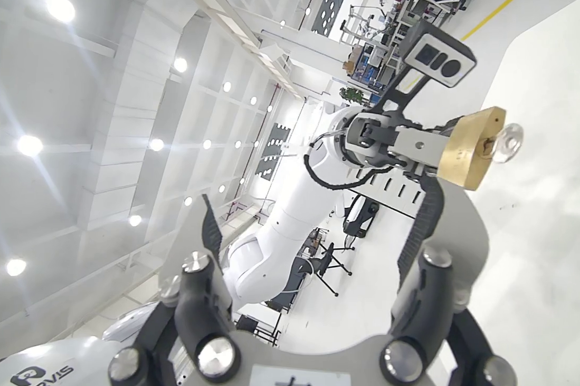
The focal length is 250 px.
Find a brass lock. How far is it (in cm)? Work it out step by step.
Location: (470, 147)
Opposite edges: (450, 135), (493, 152)
Size in the image = √((493 - 450)² + (152 - 135)²) = 46 px
Real size ≈ 2.6 cm
Depth = focal length · real size / size in the image = 250 · 2.6 / 46 = 14.1 cm
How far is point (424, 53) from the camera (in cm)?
22.5
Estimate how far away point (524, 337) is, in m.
0.257
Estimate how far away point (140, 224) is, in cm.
422.7
